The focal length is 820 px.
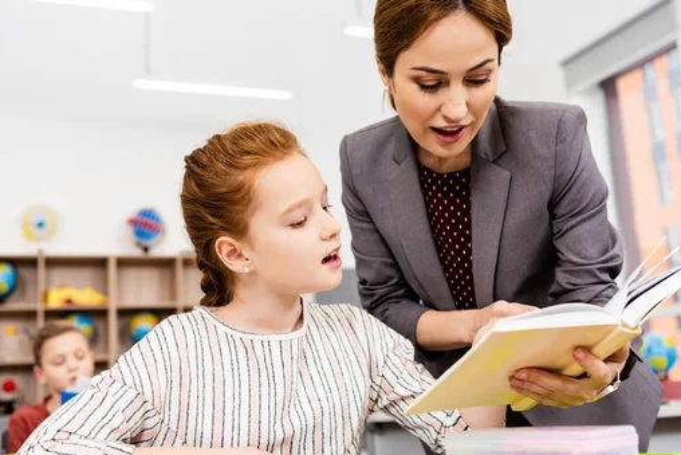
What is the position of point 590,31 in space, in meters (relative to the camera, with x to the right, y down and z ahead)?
(1.44, -1.13, 4.73)

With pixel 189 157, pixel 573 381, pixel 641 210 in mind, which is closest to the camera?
pixel 573 381

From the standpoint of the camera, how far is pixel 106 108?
22.3 ft

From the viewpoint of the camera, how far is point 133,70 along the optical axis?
6.26 metres

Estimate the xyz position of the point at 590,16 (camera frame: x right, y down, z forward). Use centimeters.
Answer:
(144, -121, 473)

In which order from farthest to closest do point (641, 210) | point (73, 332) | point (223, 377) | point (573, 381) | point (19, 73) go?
point (19, 73)
point (641, 210)
point (73, 332)
point (223, 377)
point (573, 381)

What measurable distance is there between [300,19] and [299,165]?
484 centimetres

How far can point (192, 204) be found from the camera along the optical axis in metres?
1.32

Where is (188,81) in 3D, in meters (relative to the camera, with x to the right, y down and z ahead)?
(-0.99, -0.95, 5.31)

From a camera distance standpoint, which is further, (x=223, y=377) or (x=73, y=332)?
(x=73, y=332)

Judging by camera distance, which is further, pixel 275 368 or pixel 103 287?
pixel 103 287

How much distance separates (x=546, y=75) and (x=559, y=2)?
0.45m

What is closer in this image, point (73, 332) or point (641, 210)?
point (73, 332)

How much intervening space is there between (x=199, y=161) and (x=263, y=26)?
15.5 ft

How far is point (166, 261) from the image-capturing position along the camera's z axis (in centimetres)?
674

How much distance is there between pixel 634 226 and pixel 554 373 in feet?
13.4

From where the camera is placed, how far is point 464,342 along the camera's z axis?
1318 mm

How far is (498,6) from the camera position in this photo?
126 centimetres

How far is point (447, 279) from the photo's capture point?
1471 mm

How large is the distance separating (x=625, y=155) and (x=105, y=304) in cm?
393

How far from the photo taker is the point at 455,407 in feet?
3.20

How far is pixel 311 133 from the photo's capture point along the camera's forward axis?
25.3ft

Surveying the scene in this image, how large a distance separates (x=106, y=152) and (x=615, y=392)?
626cm
